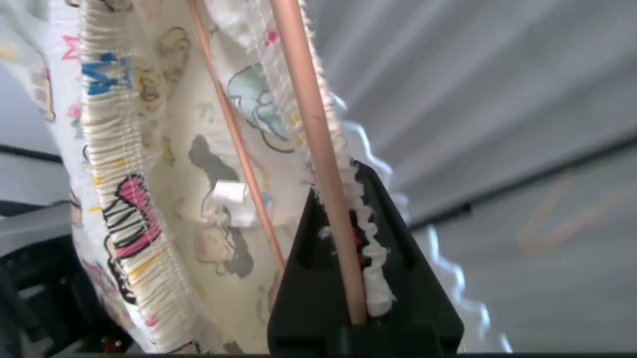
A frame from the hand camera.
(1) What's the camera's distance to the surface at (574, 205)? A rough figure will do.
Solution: 98 centimeters.
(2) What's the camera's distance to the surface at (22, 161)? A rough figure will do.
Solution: 94 centimeters.
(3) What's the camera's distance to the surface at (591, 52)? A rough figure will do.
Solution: 83 centimeters.
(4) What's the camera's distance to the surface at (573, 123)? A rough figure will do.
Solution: 91 centimeters.
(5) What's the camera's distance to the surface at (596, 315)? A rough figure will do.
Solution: 105 centimeters.
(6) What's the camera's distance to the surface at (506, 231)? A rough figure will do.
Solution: 118 centimeters.
